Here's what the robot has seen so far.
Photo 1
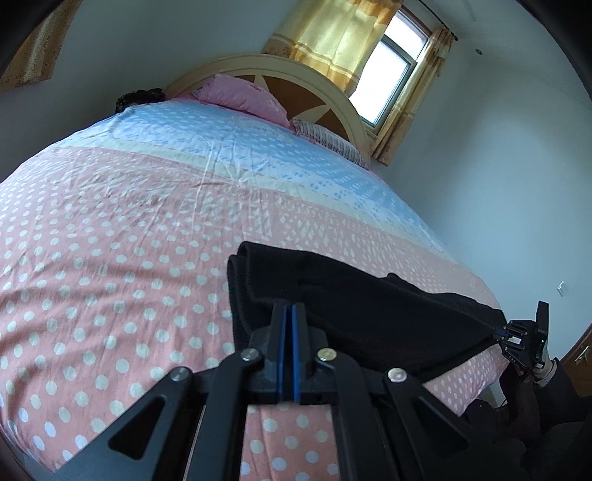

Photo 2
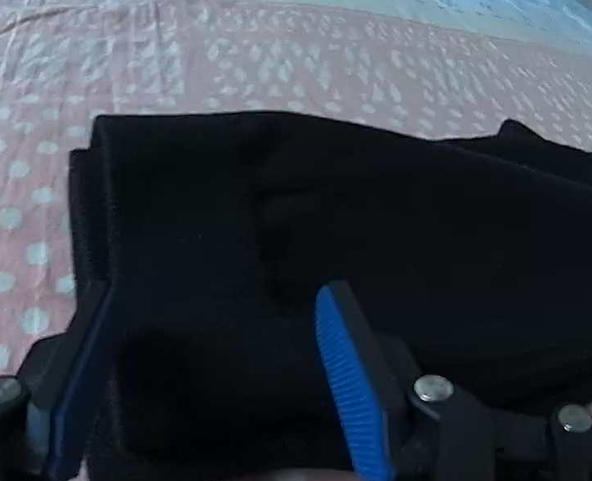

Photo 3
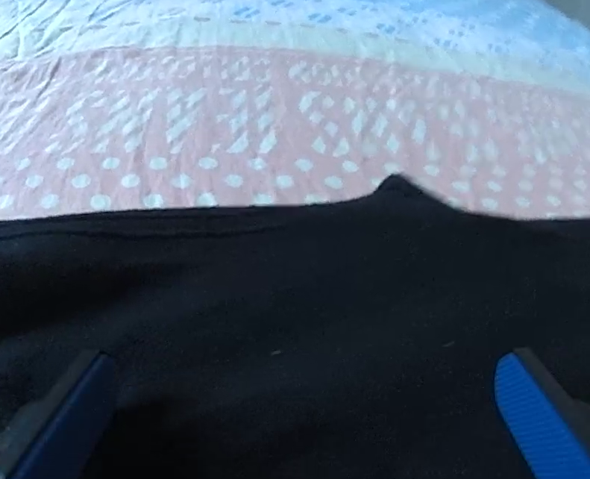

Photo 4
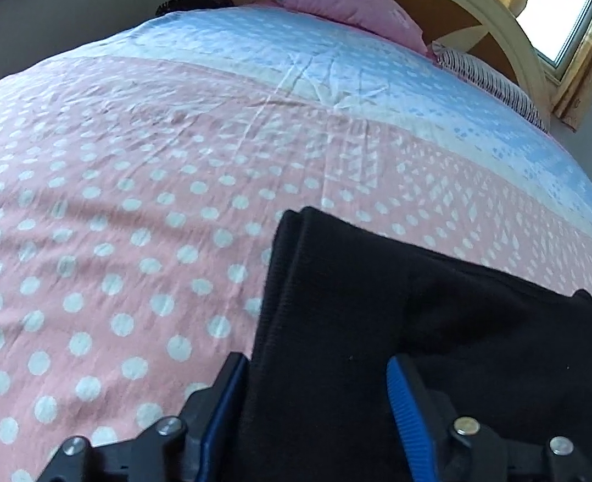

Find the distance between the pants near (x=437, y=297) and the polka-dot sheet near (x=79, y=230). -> About 17 cm
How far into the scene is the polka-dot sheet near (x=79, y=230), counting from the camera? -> About 14 cm
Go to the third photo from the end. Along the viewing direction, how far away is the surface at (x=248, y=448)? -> About 13 cm
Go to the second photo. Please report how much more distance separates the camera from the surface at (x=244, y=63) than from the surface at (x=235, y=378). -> About 17 cm
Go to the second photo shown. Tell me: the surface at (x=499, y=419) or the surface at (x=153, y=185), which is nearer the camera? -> The surface at (x=499, y=419)
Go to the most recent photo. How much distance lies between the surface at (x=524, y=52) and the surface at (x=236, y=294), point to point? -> About 212 cm
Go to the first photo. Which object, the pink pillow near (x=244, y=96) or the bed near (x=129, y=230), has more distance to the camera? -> The pink pillow
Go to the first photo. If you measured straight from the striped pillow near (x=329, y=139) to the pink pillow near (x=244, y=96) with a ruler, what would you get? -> About 73 cm
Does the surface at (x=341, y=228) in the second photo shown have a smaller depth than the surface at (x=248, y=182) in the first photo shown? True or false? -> True
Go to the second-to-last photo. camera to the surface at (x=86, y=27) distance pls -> About 35 cm
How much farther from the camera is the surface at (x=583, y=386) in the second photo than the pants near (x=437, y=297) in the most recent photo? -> 5 cm
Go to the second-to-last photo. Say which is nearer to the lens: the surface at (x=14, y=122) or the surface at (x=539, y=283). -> The surface at (x=539, y=283)
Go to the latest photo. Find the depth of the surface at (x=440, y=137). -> About 38 cm
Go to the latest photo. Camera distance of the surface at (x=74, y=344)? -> About 10 cm
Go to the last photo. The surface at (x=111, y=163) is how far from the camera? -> About 17 cm
